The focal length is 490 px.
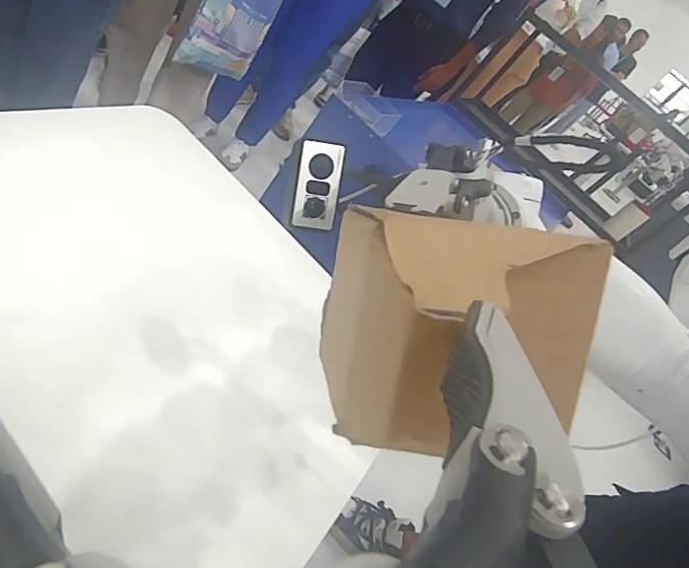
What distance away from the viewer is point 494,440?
0.093 m

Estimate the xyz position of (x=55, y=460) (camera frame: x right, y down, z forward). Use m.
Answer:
(-0.214, 0.135, 0.327)

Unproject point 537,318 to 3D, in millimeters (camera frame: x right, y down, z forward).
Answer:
(66, 12, 187)

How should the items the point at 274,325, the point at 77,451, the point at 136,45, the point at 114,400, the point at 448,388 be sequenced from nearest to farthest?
1. the point at 448,388
2. the point at 77,451
3. the point at 114,400
4. the point at 274,325
5. the point at 136,45

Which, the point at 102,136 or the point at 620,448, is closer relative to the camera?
the point at 102,136

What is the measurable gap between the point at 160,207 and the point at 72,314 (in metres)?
0.221

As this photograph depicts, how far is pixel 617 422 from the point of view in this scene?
112.02 inches

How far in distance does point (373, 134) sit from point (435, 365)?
692 mm

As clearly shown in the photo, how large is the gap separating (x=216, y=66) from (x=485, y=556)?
1.414 meters

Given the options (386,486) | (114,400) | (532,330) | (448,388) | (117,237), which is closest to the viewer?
(448,388)

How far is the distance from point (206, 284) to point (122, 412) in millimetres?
203

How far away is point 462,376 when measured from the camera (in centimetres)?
12.4

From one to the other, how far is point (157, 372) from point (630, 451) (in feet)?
9.490

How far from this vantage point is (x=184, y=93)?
140.4 cm

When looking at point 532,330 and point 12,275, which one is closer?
point 532,330

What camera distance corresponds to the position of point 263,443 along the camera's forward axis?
0.463 meters

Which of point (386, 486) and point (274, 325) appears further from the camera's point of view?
point (386, 486)

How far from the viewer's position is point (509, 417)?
10.2 centimetres

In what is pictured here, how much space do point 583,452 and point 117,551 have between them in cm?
250.6

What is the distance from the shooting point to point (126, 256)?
501 millimetres

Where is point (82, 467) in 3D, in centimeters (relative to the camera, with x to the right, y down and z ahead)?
(-19.7, 14.2, 33.7)

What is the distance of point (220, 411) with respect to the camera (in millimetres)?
455

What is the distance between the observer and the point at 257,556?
0.390 m
